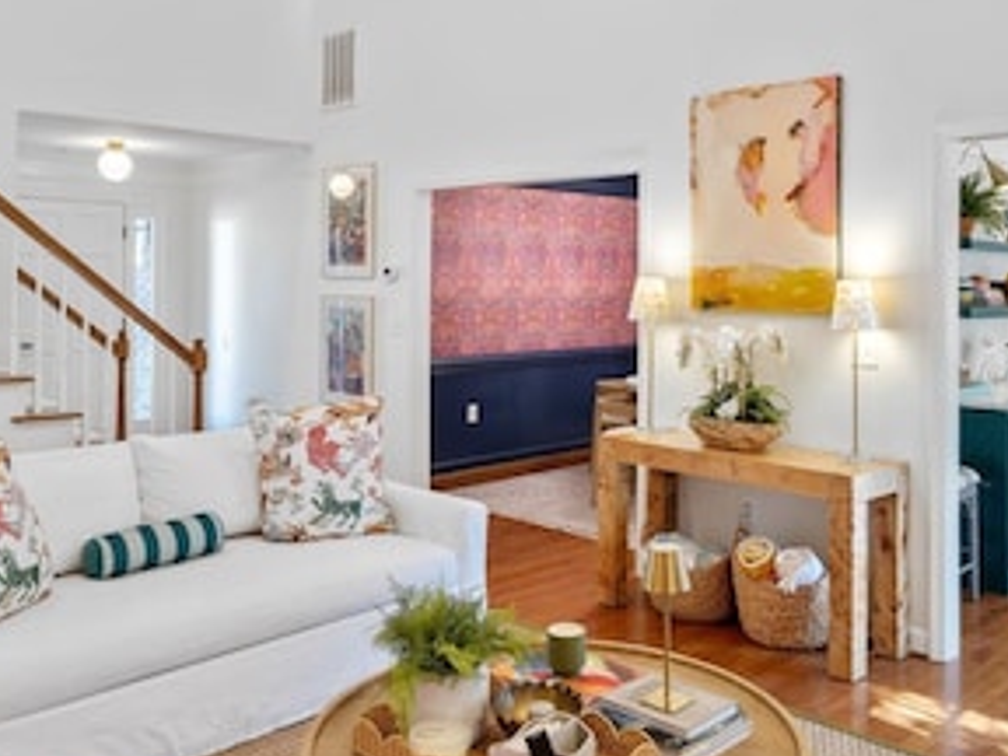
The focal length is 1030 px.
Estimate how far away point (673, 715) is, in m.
2.314
